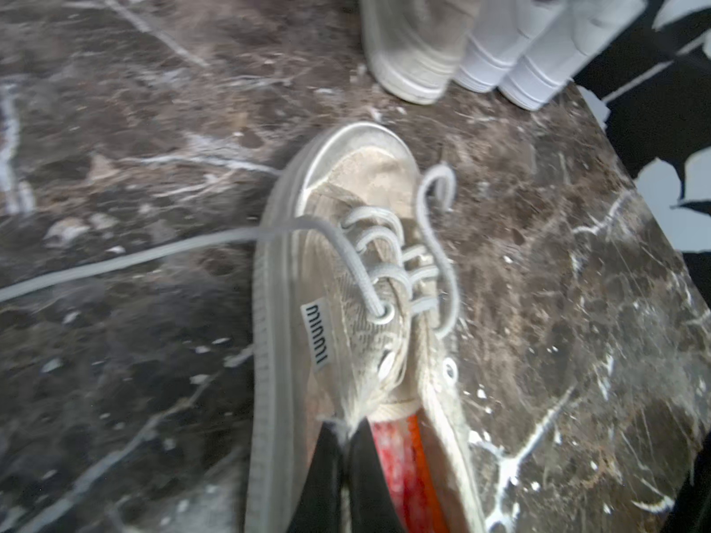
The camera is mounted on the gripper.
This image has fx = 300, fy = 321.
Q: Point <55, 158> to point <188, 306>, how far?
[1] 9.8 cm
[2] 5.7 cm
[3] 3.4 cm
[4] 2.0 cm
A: [1] 9.8 cm
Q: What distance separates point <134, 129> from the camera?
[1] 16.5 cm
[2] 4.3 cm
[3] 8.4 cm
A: [1] 16.5 cm
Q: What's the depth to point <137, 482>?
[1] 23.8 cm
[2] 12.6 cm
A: [2] 12.6 cm
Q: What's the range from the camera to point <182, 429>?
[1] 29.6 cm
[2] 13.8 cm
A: [2] 13.8 cm
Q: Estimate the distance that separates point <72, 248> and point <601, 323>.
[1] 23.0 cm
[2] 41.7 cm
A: [2] 41.7 cm
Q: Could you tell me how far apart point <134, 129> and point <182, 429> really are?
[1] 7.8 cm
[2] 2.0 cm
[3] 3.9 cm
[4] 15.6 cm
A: [4] 15.6 cm
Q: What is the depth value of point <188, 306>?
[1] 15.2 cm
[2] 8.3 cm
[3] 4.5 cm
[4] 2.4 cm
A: [1] 15.2 cm
